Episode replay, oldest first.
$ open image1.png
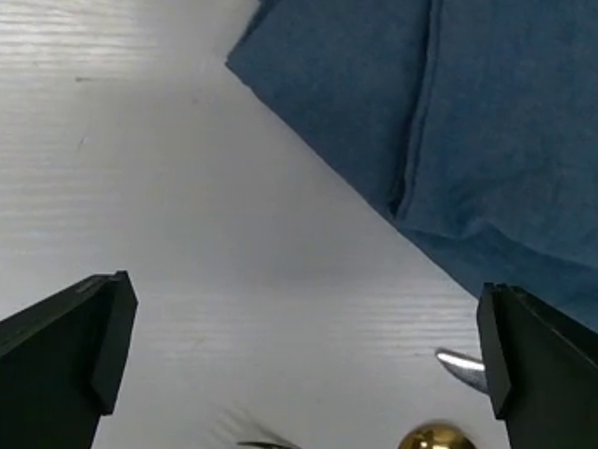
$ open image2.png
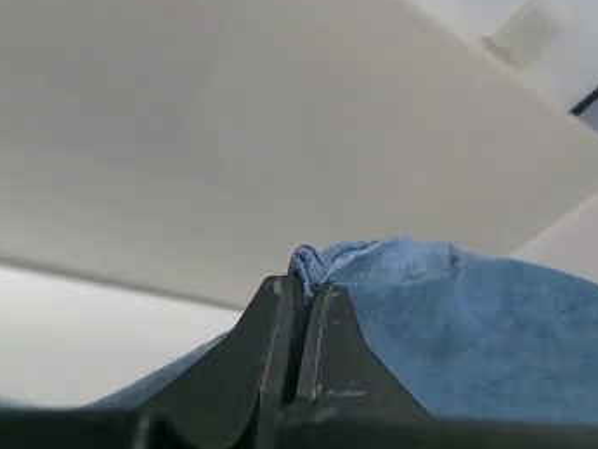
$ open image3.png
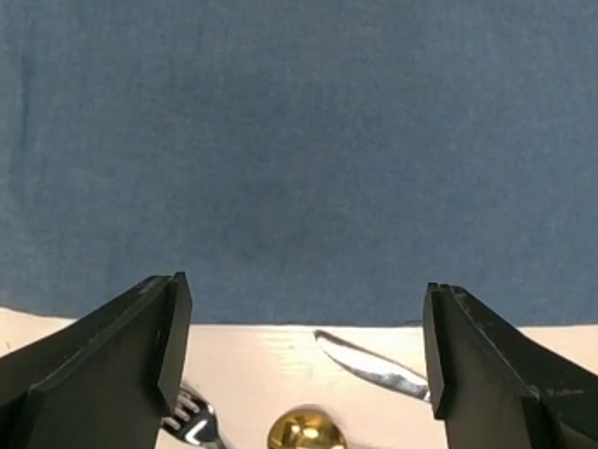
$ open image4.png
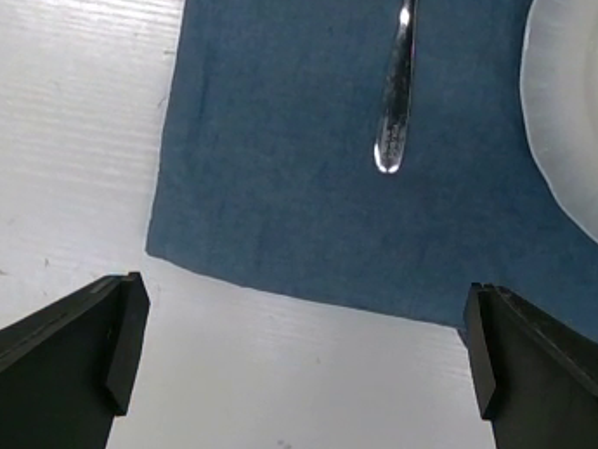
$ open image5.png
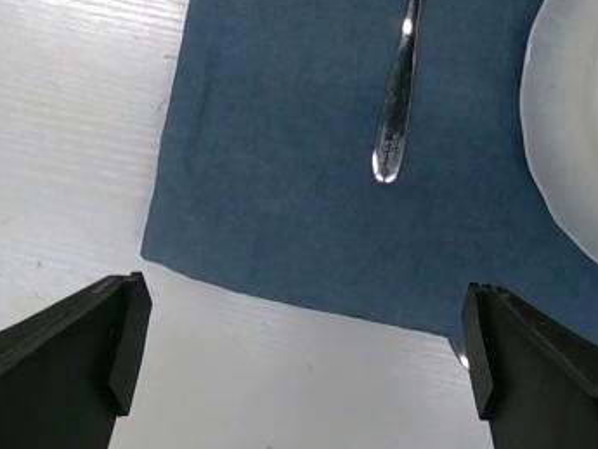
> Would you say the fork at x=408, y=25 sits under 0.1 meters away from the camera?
No
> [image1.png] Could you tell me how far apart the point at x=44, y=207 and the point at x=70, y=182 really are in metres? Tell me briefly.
approx 0.015 meters
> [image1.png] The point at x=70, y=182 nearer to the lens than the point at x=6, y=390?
No
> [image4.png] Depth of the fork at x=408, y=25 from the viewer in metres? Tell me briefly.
Looks like 0.332 meters.
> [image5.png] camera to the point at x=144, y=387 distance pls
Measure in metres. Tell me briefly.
Around 0.400 meters.
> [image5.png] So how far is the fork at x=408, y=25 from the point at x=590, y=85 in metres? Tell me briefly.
0.097 meters or so.
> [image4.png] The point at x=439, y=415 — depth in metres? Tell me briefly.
Estimated at 0.401 meters.
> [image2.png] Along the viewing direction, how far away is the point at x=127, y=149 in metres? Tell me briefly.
Close to 0.756 meters.
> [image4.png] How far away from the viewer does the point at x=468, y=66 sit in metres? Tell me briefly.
Close to 0.336 meters.
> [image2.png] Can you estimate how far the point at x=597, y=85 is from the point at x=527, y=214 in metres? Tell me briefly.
Roughly 0.230 meters in a straight line.
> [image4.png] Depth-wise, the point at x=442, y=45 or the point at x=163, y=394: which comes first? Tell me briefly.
The point at x=442, y=45.
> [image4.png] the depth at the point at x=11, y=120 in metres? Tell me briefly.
The depth is 0.358 meters.
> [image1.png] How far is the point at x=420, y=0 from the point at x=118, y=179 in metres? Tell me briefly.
Roughly 0.152 meters in a straight line.
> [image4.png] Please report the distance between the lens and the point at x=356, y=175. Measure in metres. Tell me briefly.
Approximately 0.355 meters.
